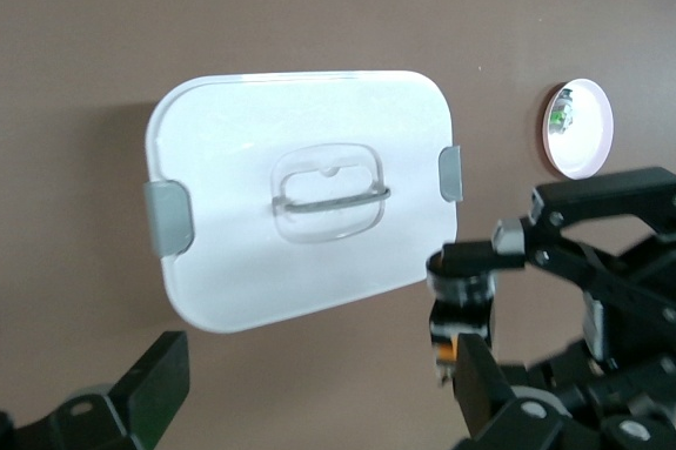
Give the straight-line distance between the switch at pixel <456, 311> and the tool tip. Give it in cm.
About 8.2 centimeters straight-line.
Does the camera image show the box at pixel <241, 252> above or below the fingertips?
In the camera image, the box at pixel <241, 252> is above the fingertips.
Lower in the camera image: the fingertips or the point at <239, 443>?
The point at <239, 443> is lower in the camera image.
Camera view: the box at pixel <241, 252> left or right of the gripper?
For the box at pixel <241, 252>, it's left.
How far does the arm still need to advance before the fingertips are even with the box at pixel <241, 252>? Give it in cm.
Around 25.8 centimeters forward.
